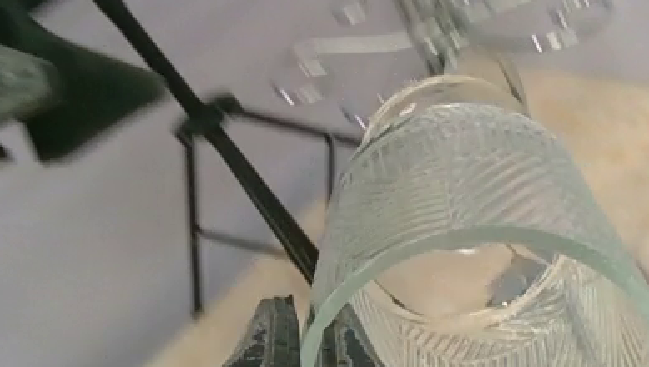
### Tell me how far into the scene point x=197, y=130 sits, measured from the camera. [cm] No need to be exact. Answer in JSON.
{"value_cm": 70}

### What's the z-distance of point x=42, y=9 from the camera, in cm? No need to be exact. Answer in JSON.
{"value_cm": 55}

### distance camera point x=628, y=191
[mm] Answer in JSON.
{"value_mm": 737}

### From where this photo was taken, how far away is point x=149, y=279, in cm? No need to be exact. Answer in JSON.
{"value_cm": 92}

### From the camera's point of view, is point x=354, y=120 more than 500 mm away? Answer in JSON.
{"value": true}

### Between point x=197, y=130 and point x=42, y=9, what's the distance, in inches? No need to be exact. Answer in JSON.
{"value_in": 8}

